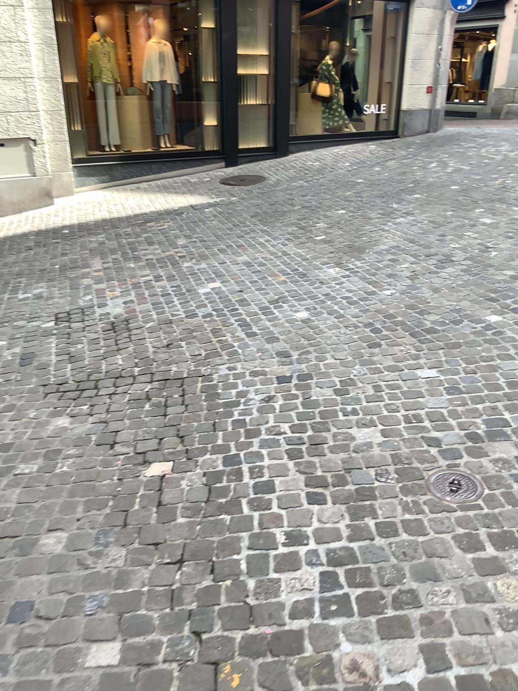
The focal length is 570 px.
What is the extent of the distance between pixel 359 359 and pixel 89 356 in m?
1.72

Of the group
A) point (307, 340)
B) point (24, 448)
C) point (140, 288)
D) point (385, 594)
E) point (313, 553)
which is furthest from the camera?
point (140, 288)

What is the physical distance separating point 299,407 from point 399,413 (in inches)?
19.1

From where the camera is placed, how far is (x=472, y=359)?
3.16m

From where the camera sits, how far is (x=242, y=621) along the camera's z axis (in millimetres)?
1722

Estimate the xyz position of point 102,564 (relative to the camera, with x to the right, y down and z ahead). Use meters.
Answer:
(-0.54, 0.78, 1.98)

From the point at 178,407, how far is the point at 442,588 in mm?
1624

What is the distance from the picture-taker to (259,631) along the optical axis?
168 cm

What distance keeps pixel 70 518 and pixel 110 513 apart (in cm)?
15

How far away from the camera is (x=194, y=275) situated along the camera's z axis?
4988 mm

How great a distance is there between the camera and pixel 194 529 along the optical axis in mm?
2119

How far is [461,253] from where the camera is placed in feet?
15.9

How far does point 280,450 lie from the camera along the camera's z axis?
2.55 m

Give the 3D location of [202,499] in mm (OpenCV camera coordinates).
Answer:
(-220, 640, 2277)

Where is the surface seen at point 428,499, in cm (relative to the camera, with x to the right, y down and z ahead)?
(64, 60, 215)

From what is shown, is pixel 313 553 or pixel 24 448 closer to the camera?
pixel 313 553

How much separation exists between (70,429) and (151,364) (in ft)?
2.48

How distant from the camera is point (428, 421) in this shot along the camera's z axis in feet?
8.68

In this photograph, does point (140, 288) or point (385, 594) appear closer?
point (385, 594)

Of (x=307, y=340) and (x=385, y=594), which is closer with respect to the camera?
(x=385, y=594)

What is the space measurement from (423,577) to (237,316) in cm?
254

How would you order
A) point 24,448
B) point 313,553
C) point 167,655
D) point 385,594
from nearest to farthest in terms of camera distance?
point 167,655, point 385,594, point 313,553, point 24,448

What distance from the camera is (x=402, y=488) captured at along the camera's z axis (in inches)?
87.6
